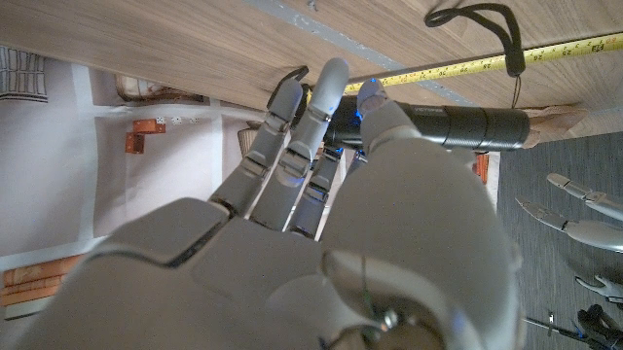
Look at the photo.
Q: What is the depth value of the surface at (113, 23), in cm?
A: 24.6 cm
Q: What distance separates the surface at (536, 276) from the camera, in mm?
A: 1473 mm
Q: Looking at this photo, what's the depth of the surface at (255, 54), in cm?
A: 29.0 cm
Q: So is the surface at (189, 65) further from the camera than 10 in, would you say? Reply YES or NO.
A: YES
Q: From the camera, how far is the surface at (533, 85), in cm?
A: 34.2 cm
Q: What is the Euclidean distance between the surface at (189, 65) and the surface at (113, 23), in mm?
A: 86 mm
